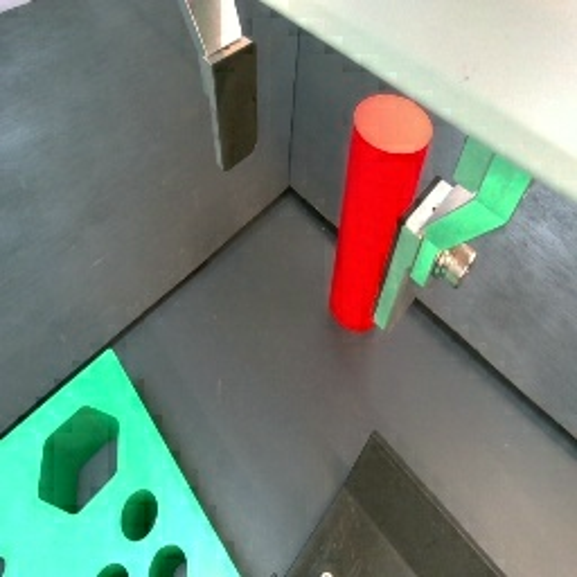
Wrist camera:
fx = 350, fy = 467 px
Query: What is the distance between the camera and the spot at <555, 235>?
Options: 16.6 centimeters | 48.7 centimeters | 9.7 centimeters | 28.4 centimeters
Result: 28.4 centimeters
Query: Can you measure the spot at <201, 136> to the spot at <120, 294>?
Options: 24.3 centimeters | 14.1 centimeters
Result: 14.1 centimeters
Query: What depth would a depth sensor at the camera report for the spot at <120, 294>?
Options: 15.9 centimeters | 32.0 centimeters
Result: 32.0 centimeters
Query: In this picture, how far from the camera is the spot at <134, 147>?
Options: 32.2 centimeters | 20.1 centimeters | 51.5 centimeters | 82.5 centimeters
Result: 32.2 centimeters
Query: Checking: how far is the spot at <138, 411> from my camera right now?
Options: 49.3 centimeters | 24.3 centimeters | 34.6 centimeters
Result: 24.3 centimeters
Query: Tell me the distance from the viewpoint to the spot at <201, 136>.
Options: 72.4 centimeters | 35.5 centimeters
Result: 35.5 centimeters
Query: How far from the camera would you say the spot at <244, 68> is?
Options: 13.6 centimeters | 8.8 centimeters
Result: 13.6 centimeters
